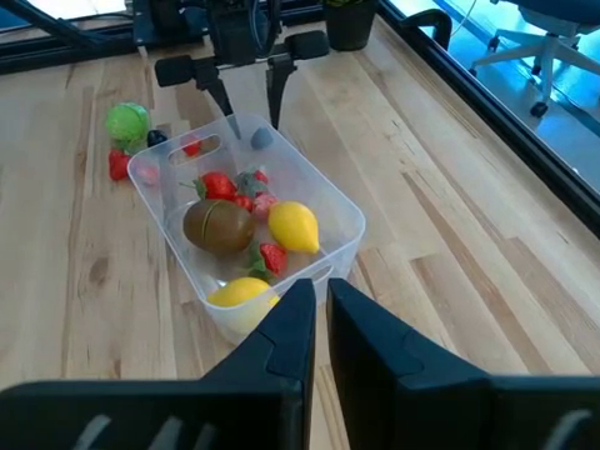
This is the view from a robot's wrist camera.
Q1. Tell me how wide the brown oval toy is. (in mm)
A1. Something like 63 mm.

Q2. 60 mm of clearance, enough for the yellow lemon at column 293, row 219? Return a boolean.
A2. true

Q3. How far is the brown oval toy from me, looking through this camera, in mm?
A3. It's roughly 357 mm from the lens.

